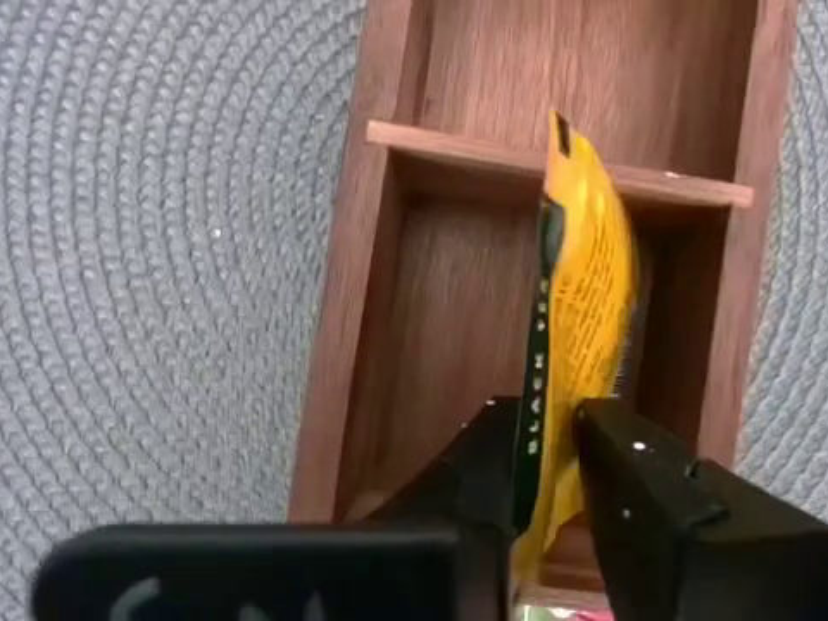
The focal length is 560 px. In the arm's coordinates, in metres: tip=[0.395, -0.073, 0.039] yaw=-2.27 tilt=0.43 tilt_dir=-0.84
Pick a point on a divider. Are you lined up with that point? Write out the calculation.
Divider: at (442, 145)
Where the gripper would land: (553, 409)
Gap right in the picture ≈ -0.022 m
Gap up in the picture ≈ 0.051 m
Picture right, in the arm's axes = (cos(yaw), sin(yaw)) = (cos(-2.27), sin(-2.27)) = (-0.644, -0.765)
Picture up, in the arm's axes = (-sin(yaw), cos(yaw)) = (0.765, -0.644)
Move = gap right × picture right + gap up × picture up = -0.022 × (-0.644, -0.765) + 0.051 × (0.765, -0.644) = (0.053, -0.016) m
New position = tip + move = (0.395, -0.073) + (0.053, -0.016) = (0.448, -0.089) m
Distance to move = √(0.053² + (-0.016)²) = 0.055 m
Lined up (within 0.02 m)? 0.055 ≥ 0.02, so no
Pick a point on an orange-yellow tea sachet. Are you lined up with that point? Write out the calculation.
Orange-yellow tea sachet: at (583, 295)
Where the gripper would land: (553, 409)
Gap right in the picture ≈ 0.000 m
Gap up in the picture ≈ 0.020 m
Picture right, in the arm's axes = (cos(yaw), sin(yaw)) = (cos(-2.27), sin(-2.27)) = (-0.644, -0.765)
Picture up, in the arm's axes = (-sin(yaw), cos(yaw)) = (0.765, -0.644)
Move = gap right × picture right + gap up × picture up = 0.000 × (-0.644, -0.765) + 0.020 × (0.765, -0.644) = (0.015, -0.013) m
New position = tip + move = (0.395, -0.073) + (0.015, -0.013) = (0.410, -0.086) m
Distance to move = √(0.015² + (-0.013)²) = 0.01985 m
Lined up (within 0.02 m)? 0.01985 < 0.02, so yes
